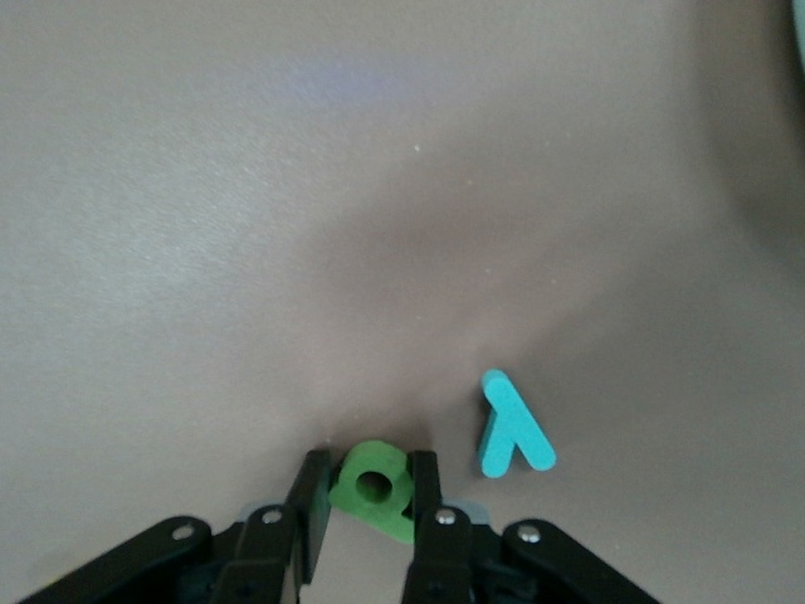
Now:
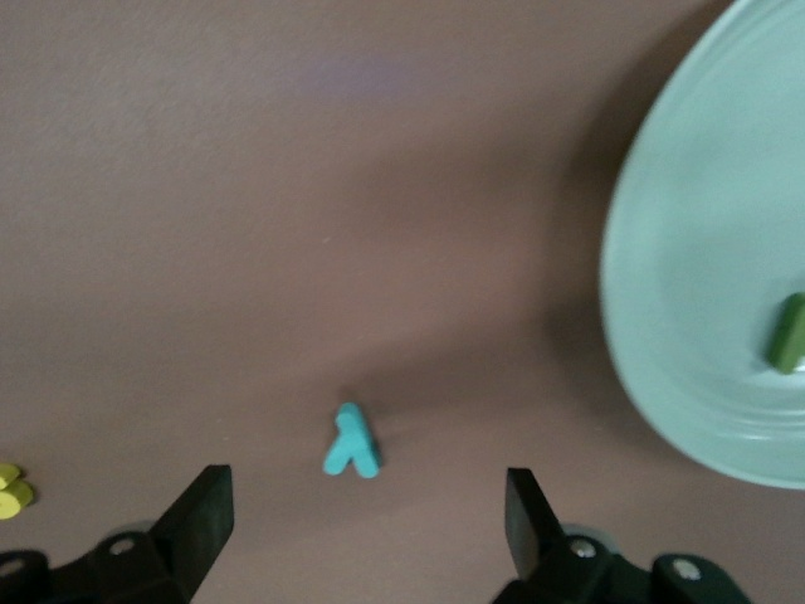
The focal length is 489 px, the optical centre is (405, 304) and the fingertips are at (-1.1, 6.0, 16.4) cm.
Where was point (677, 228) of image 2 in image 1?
out of view
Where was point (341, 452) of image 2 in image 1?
[500, 439]
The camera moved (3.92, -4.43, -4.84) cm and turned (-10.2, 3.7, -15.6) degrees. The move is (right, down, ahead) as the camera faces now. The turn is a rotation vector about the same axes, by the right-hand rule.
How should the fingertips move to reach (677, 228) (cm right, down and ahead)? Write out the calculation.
Same point in image 1: out of view, so can't triangulate
Depth by eye ≈ 17.4 cm
Right of the camera = (x - centre x) · depth / focal length = (677 - 405) · 17.4 / 489 = 9.7 cm
Down from the camera = (y - centre y) · depth / focal length = (228 - 304) · 17.4 / 489 = -2.7 cm
Offset = (right, down, depth) - fingertips = (9.7, -2.7, 17.4) - (-1.1, 6.0, 16.4) = (10.8, -8.7, 1.0) cm
If I closed now, would that point be between the fingertips? no
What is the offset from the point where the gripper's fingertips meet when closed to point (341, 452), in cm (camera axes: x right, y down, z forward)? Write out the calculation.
Same point in image 1: (500, 439)
Lens distortion: small
Without the rotation = (500, 439) rotated by (10.2, -3.7, 15.6) degrees = (439, 364)
Shift in x = 439 - 341 = 98 px
Pixels from centre = 439 - 405 = 34 px
Depth = (focal length · move right - pixels from centre · move ahead) / shift = (489 · 3.92 - 34 · (-4.84)) / 98 = (1916.88 - (-164.56)) / 98 = 2081.44 / 98 = 21.2 cm
Right of the camera = (x - centre x) · depth / focal length = (341 - 405) · 21.2 / 489 = -2.8 cm
Down from the camera = (y - centre y) · depth / focal length = (452 - 304) · 21.2 / 489 = 6.4 cm
Offset = (right, down, depth) - fingertips = (-2.8, 6.4, 21.2) - (-1.1, 6.0, 16.4) = (-1.7, 0.4, 4.8) cm
If I closed now, would that point be between the fingertips? no
